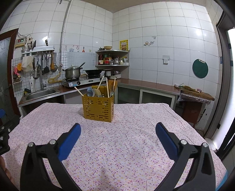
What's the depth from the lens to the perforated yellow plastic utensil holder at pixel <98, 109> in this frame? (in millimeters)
434 mm
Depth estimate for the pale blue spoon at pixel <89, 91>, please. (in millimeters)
480 mm
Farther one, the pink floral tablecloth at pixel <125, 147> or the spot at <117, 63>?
the spot at <117, 63>
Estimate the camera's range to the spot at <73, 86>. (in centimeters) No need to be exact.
107 cm
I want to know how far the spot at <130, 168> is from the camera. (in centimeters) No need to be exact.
20 cm
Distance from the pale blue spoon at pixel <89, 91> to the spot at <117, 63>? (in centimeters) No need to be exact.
153 cm
